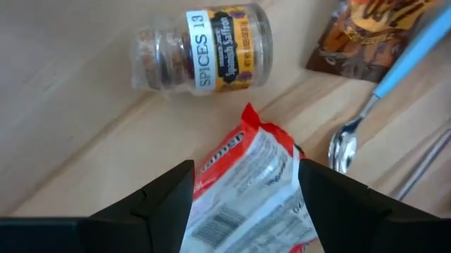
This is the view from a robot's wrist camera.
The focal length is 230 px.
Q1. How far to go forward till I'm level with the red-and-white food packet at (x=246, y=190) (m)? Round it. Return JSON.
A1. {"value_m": 0.02}

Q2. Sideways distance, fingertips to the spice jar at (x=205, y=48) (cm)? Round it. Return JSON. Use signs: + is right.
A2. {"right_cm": -2}

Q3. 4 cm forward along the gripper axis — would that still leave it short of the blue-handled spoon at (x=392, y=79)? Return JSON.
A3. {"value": true}

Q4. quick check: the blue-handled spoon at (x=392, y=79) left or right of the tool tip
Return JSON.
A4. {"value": "right"}

